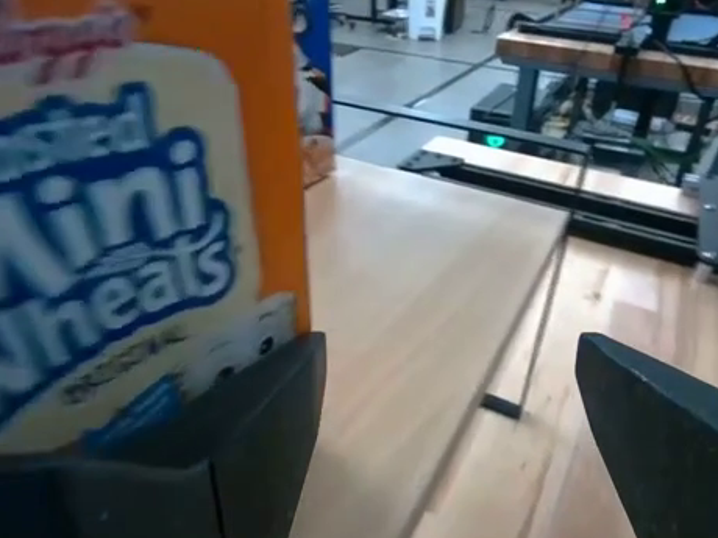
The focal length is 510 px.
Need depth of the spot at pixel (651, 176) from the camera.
2.24 meters

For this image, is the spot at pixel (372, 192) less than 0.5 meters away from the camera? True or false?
true

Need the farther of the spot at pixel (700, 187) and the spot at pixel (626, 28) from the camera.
the spot at pixel (626, 28)

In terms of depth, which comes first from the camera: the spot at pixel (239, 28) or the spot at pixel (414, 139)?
the spot at pixel (239, 28)

